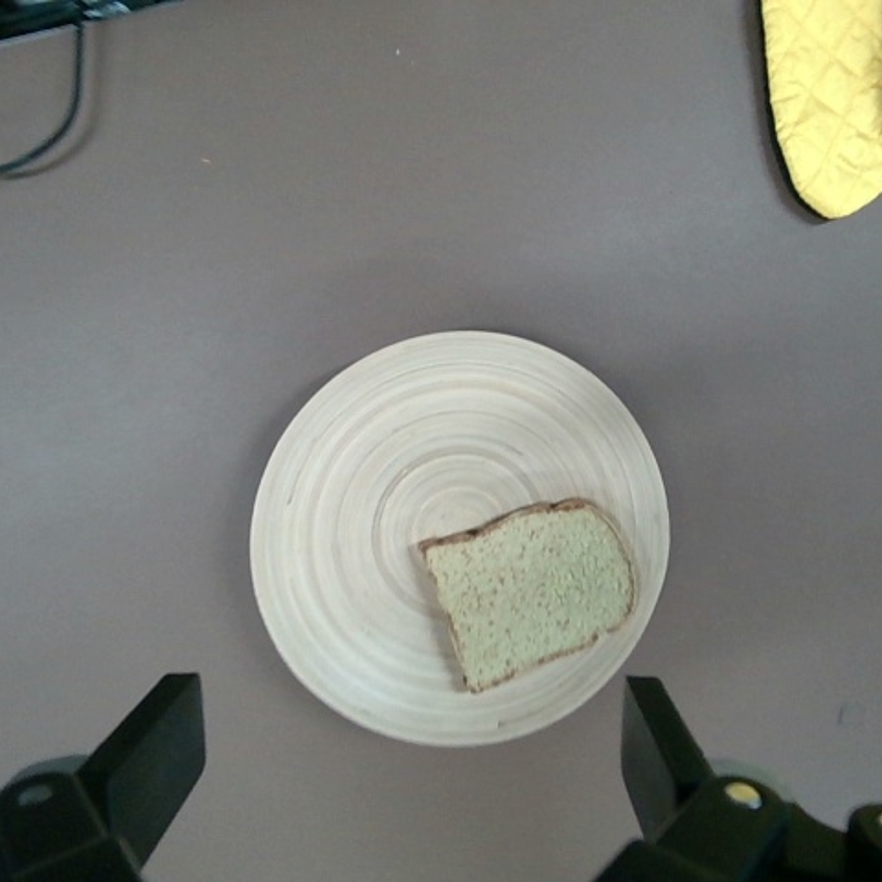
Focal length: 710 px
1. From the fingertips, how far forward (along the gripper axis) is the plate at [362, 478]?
about 14 inches
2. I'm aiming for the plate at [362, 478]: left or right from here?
left
